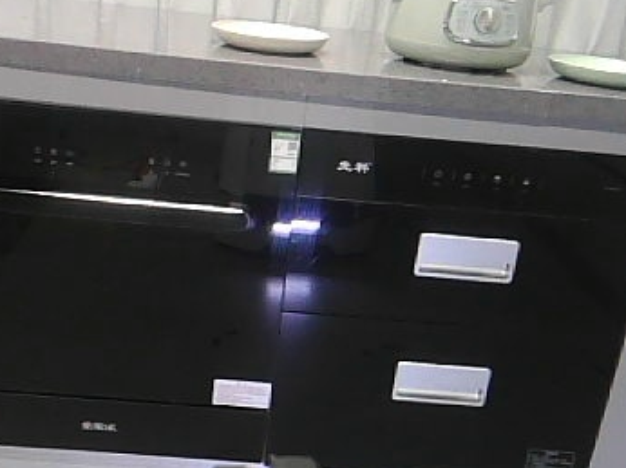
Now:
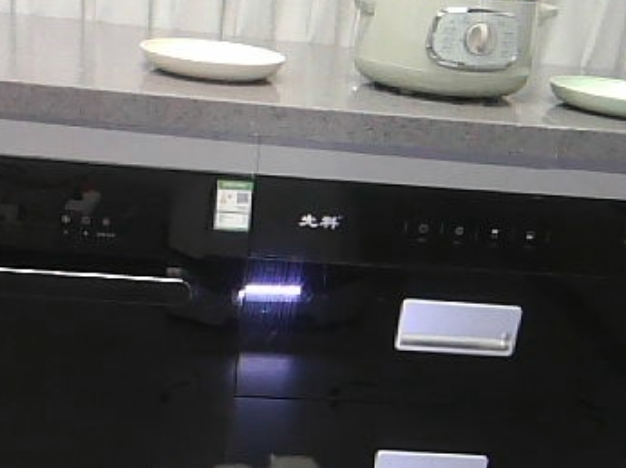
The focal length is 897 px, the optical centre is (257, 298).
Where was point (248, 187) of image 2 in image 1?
[297, 137]
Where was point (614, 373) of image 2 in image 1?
[597, 300]
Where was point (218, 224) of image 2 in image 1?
[272, 168]
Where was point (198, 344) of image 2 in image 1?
[253, 266]
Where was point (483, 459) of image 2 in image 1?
[487, 371]
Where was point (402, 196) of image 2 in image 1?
[421, 146]
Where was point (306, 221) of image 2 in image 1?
[343, 166]
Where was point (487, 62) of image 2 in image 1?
[493, 39]
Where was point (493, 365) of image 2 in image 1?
[495, 291]
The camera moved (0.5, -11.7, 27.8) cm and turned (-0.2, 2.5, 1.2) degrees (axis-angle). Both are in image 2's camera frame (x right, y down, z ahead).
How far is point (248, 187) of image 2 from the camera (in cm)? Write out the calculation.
In image 1: (297, 137)
Lens distortion: small
Without the rotation = (297, 137) rotated by (0.2, -2.5, -1.2) degrees = (254, 134)
Shift in y = 134 − 187 = -53 px
Pixels from centre = 134 − 298 = -164 px
Depth = (focal length × move down − pixels from centre × move ahead) / shift = (897 × (-11.7) − (-164) × 27.8) / (-53) = (-10494.9 − (-4559.2)) / (-53) = -5935.7 / (-53) = 112.0 cm
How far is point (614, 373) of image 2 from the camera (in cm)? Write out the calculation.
In image 1: (597, 300)
Lens distortion: small
Without the rotation = (597, 300) rotated by (0.2, -2.5, -1.2) degrees = (553, 290)
Shift in y = 290 − 373 = -83 px
Pixels from centre = 290 − 298 = -8 px
Depth = (focal length × move down − pixels from centre × move ahead) / shift = (897 × (-11.7) − (-8) × 27.8) / (-83) = (-10494.9 − (-222.4)) / (-83) = -10272.5 / (-83) = 123.8 cm
